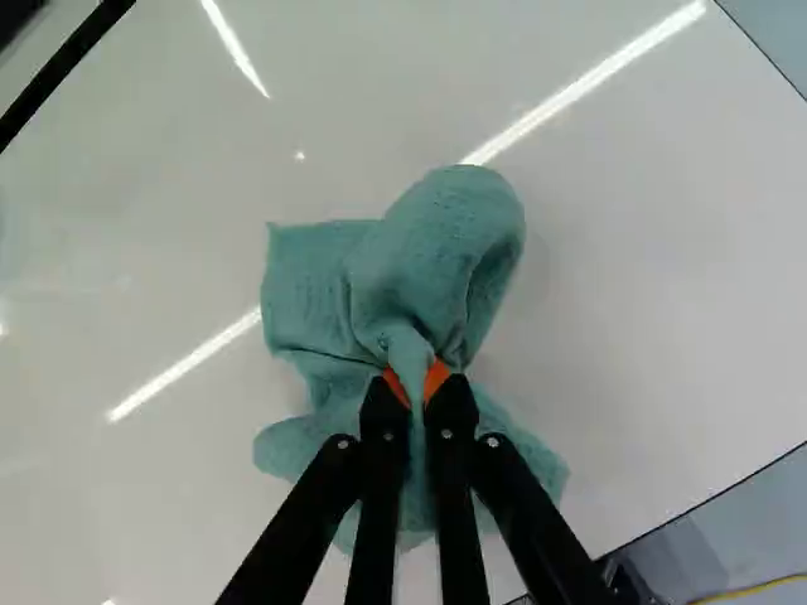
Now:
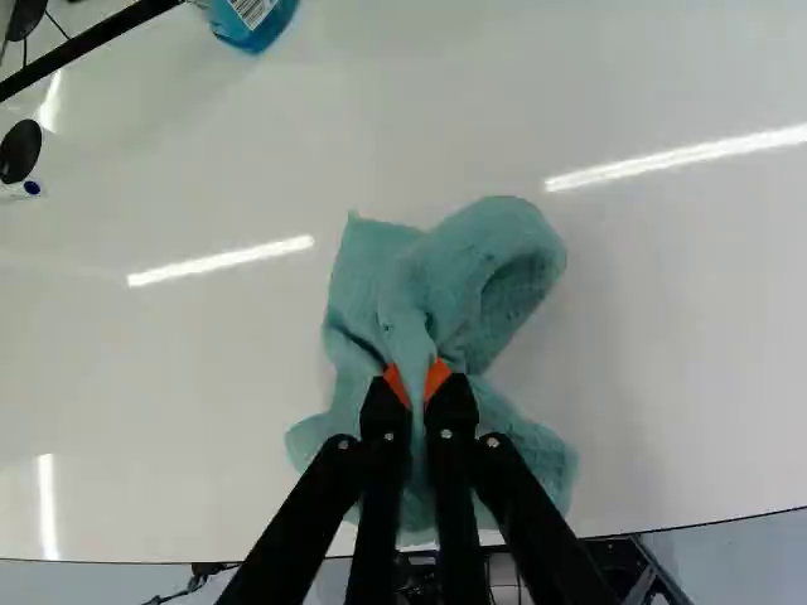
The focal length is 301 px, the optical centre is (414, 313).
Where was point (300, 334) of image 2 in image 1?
[98, 536]
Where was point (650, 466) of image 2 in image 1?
[403, 578]
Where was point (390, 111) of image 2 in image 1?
[91, 303]
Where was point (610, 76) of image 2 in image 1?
[247, 203]
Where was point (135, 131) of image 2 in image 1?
out of view
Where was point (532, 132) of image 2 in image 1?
[203, 283]
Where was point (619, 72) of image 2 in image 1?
[253, 196]
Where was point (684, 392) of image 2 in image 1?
hidden
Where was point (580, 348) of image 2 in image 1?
hidden
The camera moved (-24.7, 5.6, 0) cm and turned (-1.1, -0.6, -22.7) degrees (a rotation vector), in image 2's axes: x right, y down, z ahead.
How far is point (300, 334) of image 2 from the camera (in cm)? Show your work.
Same point in image 1: (98, 536)
Lens distortion: too large to triangulate
Depth by eye ~ 27.3 cm
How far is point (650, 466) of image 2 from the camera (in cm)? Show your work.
Same point in image 1: (403, 578)
Lens distortion: small
With the camera's turn undone = (403, 578) rotated by (1.1, 0.6, 22.7) degrees = (308, 544)
Parallax in x = 308 - 650 = -342 px
Pixels from centre = 308 - 414 = -106 px
Depth = (focal length * move right - pixels from centre * move ahead) / parallax = (301 * (-24.7) - (-106) * 0) / (-342) = (-7434.7 - 0) / (-342) = -7434.7 / (-342) = 21.7 cm
